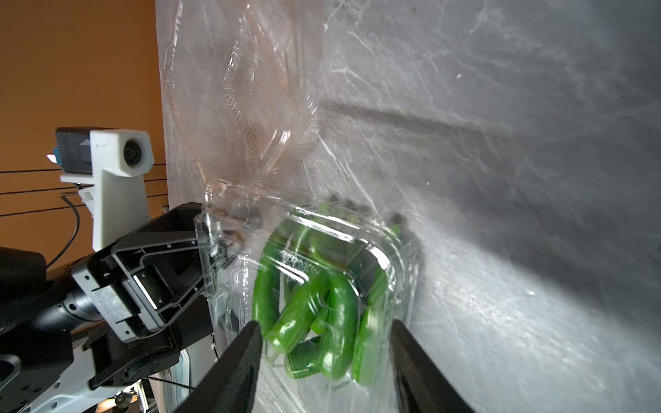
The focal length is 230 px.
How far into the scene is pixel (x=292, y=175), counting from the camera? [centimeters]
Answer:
roughly 21.3 centimeters
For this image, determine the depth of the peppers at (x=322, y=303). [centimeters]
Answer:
roughly 14.2 centimeters
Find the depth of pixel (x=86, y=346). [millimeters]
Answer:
roughly 288 millimeters
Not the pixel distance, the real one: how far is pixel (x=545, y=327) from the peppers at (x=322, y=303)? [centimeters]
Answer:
roughly 10.9 centimeters
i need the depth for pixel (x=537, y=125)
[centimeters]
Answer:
roughly 9.8 centimeters
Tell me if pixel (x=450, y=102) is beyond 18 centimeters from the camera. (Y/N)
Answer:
N
